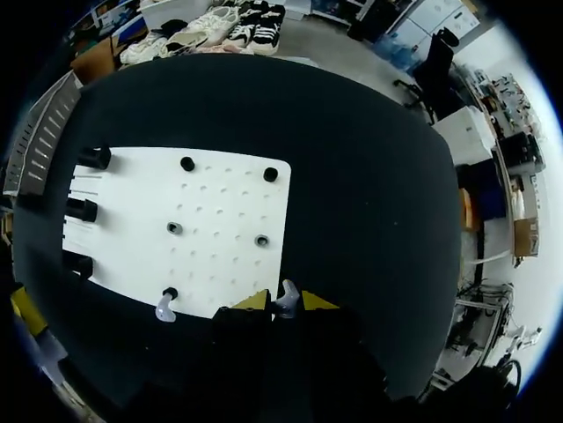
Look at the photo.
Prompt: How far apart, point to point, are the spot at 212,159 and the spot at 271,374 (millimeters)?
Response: 239 mm

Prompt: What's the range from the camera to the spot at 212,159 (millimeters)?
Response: 162 mm

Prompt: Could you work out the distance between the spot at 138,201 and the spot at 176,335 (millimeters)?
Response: 143 mm

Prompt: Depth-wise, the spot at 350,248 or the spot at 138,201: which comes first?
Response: the spot at 138,201

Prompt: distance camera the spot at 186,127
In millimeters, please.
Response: 167 mm

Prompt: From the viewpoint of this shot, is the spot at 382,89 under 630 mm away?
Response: no

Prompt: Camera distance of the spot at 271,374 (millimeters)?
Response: 159 mm

